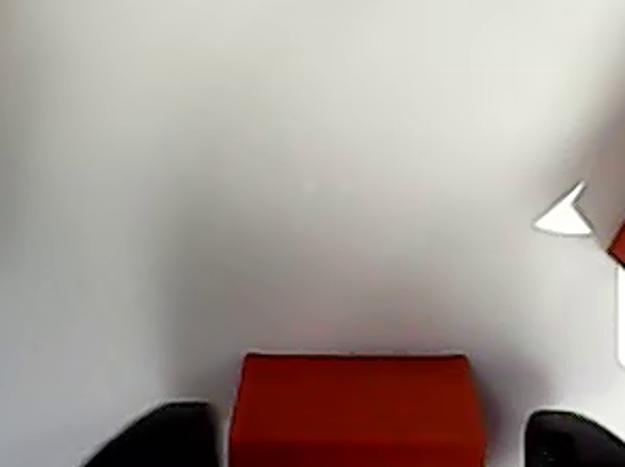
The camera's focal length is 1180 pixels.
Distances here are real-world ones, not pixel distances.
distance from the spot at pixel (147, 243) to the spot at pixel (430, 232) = 26 millimeters
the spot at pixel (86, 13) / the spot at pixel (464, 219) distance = 40 millimeters
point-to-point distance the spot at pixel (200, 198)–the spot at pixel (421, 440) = 31 millimeters
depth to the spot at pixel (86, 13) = 104 millimeters
